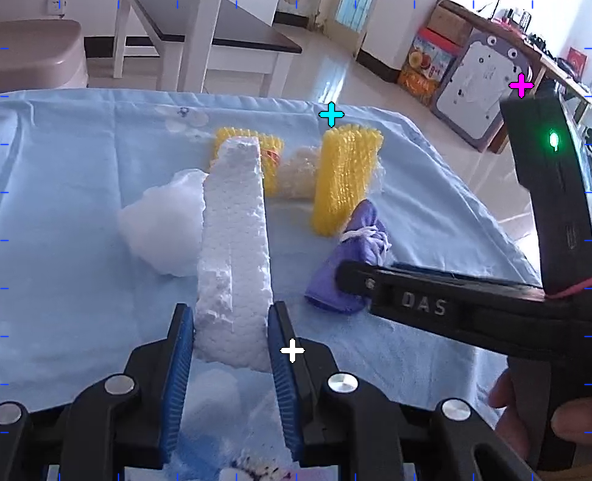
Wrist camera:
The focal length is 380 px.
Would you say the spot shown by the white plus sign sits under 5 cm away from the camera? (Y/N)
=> N
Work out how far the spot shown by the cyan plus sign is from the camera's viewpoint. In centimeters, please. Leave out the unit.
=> 40.8
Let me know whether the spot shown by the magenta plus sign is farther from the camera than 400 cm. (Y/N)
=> N
